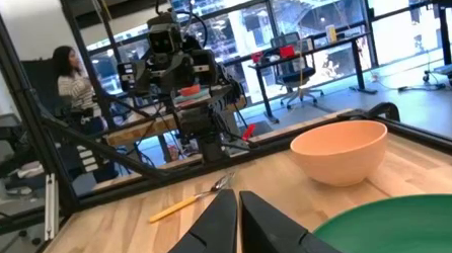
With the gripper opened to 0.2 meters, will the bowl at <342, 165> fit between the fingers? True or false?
True.

